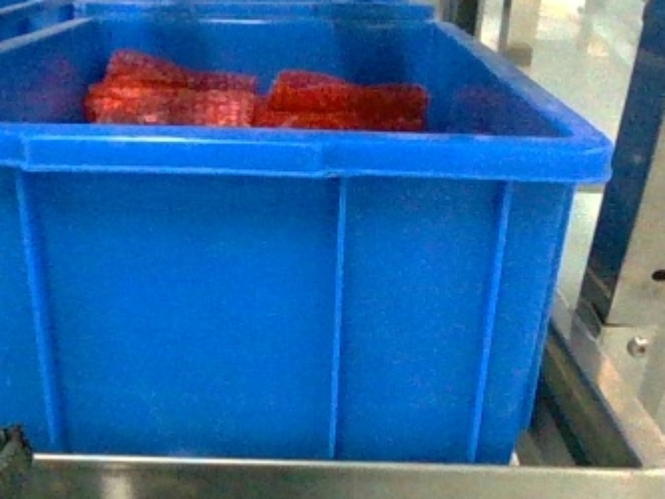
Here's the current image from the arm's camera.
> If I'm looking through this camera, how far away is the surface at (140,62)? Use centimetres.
73.9 centimetres
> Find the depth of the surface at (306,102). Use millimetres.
694 millimetres
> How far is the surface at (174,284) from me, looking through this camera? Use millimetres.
351 millimetres
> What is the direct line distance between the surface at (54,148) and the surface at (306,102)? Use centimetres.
39.7 centimetres
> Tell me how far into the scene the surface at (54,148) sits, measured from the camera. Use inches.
12.5 inches
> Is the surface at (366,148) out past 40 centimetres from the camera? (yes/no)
No
